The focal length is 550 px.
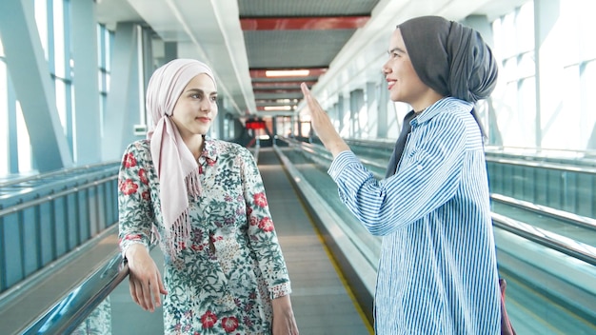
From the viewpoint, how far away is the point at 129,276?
1937mm

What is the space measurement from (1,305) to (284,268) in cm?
495

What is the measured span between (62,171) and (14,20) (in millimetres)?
2301

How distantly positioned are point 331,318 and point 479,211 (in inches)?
140

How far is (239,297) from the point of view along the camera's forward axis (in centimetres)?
209

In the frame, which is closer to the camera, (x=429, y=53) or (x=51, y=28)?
(x=429, y=53)

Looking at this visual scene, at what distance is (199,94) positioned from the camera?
2.17 m

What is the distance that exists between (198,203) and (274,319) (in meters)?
0.54

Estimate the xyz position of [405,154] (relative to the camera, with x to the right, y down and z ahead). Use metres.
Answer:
(0.32, -0.04, 1.65)

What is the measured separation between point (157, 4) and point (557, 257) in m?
11.4

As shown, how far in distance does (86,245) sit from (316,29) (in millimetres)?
11517

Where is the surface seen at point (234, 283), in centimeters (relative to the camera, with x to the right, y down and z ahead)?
(-24, 43, 208)

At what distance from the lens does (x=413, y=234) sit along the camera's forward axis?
1587mm

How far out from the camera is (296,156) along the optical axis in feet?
61.1

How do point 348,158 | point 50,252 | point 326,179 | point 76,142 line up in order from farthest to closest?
point 76,142
point 326,179
point 50,252
point 348,158

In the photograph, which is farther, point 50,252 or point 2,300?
point 50,252

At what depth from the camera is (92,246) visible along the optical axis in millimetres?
8766

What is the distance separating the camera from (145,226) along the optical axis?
202 cm

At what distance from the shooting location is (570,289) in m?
3.00

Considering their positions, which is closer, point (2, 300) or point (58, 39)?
point (2, 300)

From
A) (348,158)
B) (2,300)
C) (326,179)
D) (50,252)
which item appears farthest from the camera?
(326,179)

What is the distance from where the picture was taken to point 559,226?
3.86 m

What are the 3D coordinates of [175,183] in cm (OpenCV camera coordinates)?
(-42, 5, 192)
